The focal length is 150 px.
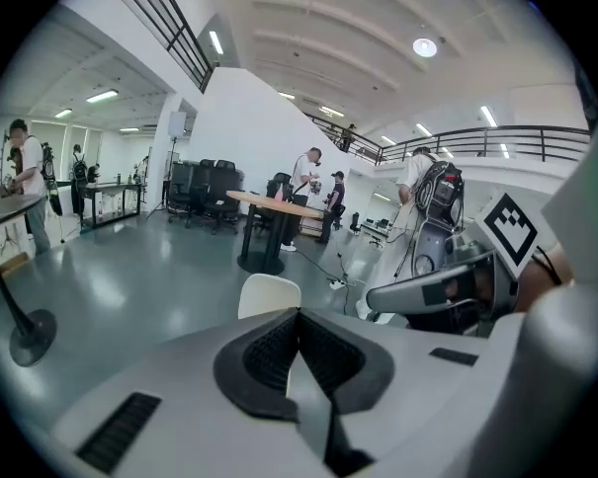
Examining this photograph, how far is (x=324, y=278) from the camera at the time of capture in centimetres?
176.7

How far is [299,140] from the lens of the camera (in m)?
2.91

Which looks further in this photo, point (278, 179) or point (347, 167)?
point (347, 167)

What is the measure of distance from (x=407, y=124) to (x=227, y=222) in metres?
7.64

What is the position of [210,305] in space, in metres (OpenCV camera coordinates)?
(-0.636, 0.482, 0.926)

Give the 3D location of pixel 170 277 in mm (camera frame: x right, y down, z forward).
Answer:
(-1087, 326, 1012)

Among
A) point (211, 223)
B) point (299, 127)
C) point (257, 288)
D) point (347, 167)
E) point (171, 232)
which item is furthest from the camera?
point (347, 167)

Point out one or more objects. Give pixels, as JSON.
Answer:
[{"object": "round wooden worktop", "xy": [270, 205]}]

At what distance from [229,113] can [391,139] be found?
758.6cm

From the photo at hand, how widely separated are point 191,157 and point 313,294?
3.64 meters

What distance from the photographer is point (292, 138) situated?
2.87 m

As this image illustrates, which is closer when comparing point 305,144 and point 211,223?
point 211,223

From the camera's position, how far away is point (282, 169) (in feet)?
9.89

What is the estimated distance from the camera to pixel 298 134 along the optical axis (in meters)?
2.87

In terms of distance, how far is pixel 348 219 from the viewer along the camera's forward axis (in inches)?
240.38

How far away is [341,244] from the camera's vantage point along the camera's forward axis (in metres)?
3.53

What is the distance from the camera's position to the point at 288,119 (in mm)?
2731

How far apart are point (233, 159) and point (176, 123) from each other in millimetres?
1338
